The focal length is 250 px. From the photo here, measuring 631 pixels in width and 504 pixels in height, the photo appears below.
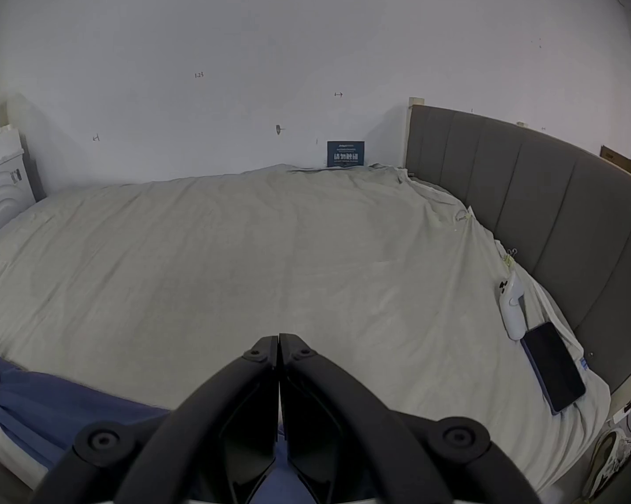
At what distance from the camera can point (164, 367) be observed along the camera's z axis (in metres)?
0.30

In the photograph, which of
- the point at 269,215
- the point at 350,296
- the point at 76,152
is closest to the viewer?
the point at 350,296

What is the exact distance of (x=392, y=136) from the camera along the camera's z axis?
3.575ft

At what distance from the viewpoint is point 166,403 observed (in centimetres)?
25.5

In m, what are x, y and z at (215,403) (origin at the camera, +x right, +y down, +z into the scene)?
(-0.026, 0.043, 0.059)

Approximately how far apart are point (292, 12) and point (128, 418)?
4.372 feet

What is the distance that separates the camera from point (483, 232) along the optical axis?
1.771 ft

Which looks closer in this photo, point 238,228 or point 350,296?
point 350,296

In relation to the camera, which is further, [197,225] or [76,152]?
[76,152]

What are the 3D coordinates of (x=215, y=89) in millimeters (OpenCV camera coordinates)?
(-422, -707, 869)

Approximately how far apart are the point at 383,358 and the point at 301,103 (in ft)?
3.36

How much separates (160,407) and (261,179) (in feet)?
2.75

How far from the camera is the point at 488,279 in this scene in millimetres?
447

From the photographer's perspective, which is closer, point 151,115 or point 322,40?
point 322,40

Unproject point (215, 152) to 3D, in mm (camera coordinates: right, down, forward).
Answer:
(-459, -460, 1029)

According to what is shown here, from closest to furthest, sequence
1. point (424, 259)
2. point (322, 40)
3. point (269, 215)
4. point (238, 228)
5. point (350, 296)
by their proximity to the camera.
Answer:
point (350, 296) → point (424, 259) → point (238, 228) → point (269, 215) → point (322, 40)

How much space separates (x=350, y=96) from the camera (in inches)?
38.01

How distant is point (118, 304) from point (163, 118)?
37.45 inches

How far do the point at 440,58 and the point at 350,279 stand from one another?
118.8 cm

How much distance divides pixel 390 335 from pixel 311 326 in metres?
0.12

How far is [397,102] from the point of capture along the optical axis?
996mm

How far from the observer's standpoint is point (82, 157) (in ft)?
2.95

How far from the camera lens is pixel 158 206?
0.72 m
